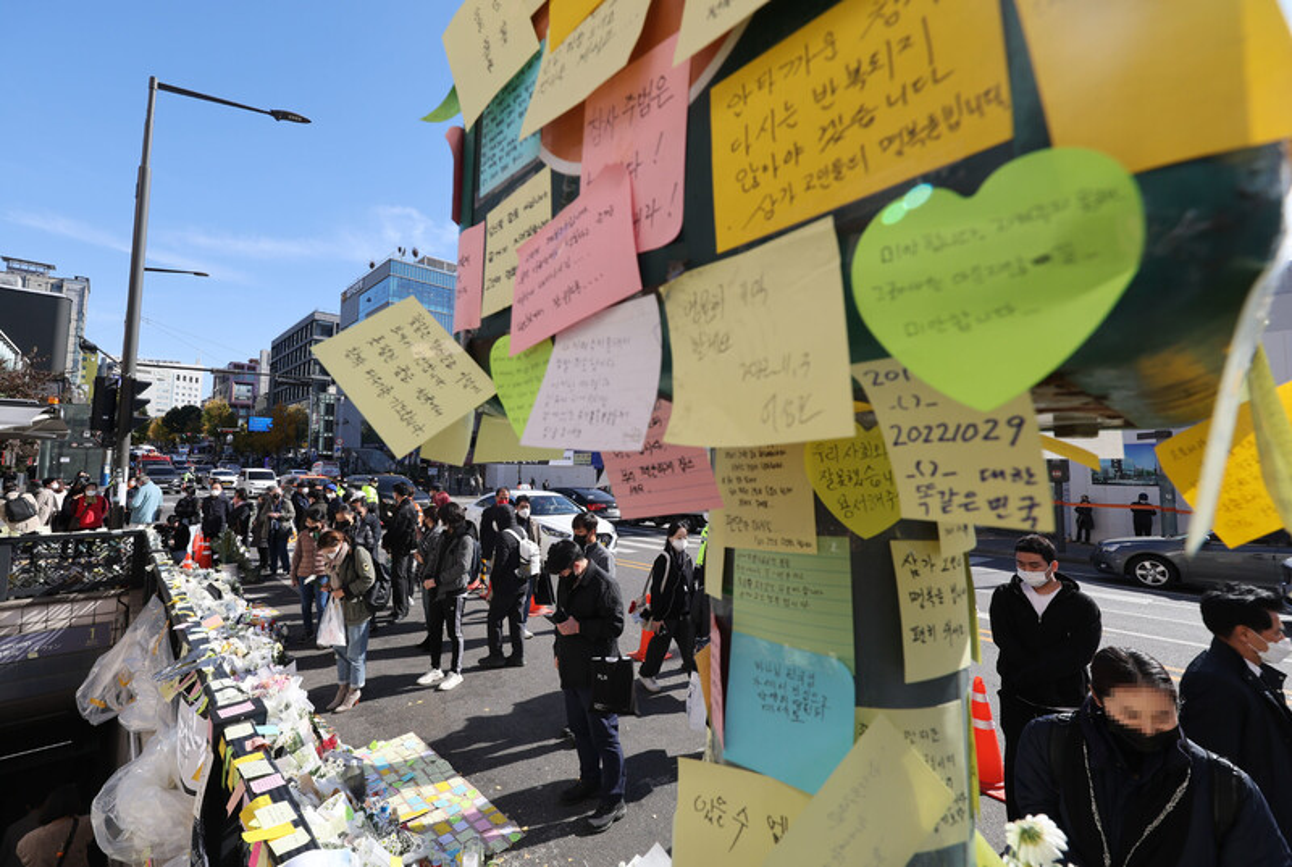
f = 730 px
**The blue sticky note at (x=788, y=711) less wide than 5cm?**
no

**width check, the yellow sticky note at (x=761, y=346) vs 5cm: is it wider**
yes

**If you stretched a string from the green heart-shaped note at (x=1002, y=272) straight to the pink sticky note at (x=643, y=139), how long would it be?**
17.0cm

